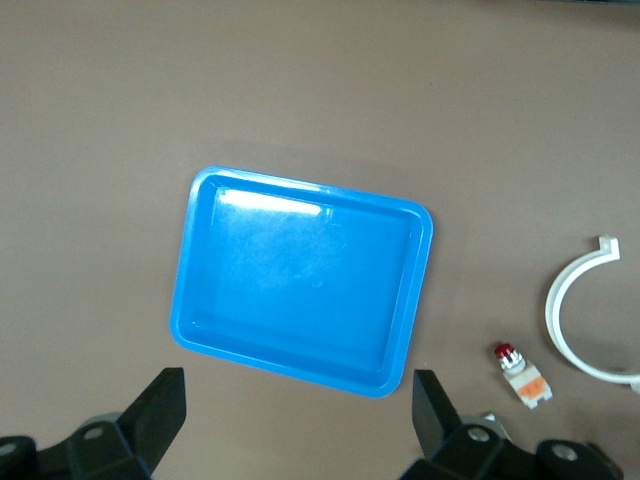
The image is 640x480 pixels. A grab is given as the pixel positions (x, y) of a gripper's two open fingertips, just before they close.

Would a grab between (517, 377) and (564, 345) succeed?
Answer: No

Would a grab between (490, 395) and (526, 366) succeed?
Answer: No

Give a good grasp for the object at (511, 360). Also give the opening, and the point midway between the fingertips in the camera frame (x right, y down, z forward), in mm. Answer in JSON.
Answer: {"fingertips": [[499, 383], [537, 359]], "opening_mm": 58, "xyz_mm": [256, 167, 506]}

